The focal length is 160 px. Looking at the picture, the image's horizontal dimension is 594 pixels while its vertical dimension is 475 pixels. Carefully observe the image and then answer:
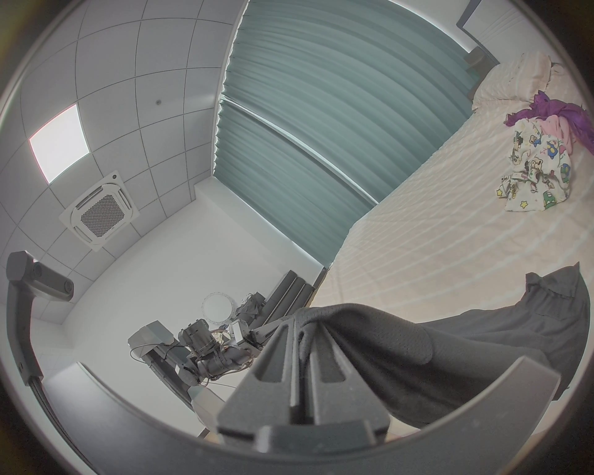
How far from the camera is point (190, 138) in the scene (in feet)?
6.198

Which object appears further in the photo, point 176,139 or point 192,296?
point 192,296

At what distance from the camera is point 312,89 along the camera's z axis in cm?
124.9

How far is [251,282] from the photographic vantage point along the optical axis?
2.635 metres

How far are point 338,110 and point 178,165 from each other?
2397 mm

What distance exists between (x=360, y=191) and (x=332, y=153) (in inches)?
20.82

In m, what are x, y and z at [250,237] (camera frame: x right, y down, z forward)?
(-0.800, -0.008, 2.733)

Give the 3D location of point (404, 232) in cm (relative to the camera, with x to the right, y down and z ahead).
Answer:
(52.3, -2.6, 68.9)

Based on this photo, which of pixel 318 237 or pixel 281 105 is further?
pixel 318 237

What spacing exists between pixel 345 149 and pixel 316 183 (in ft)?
1.846

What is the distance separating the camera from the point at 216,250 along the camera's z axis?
2657mm

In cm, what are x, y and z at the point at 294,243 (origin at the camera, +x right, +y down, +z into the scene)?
(-2.6, 11.6, 294.5)

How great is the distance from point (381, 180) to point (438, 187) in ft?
3.259

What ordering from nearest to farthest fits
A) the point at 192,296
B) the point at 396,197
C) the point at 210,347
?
the point at 210,347, the point at 396,197, the point at 192,296

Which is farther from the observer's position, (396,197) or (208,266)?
(208,266)

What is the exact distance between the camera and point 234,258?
107.06 inches

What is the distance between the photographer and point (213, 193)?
279.7cm

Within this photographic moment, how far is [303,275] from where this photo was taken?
2.757 metres

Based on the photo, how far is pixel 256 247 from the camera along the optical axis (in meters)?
2.818

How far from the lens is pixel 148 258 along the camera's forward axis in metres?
2.138

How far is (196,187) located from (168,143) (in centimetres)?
115.3

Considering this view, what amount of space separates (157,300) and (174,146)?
233.8 cm

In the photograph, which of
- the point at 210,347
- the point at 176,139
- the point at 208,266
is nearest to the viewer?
the point at 210,347
